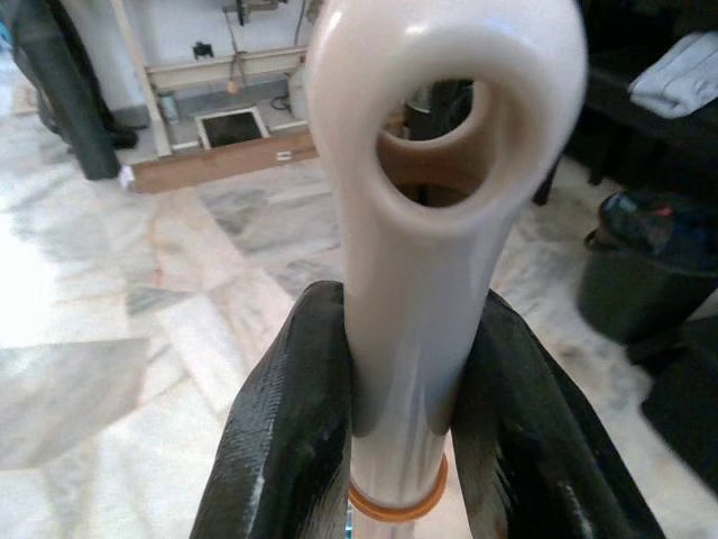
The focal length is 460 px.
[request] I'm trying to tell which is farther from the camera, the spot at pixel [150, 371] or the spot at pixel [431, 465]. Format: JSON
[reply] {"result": "spot at pixel [150, 371]"}
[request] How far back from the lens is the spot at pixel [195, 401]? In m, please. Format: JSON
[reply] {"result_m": 1.005}
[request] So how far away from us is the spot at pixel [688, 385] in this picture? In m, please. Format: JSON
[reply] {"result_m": 0.855}
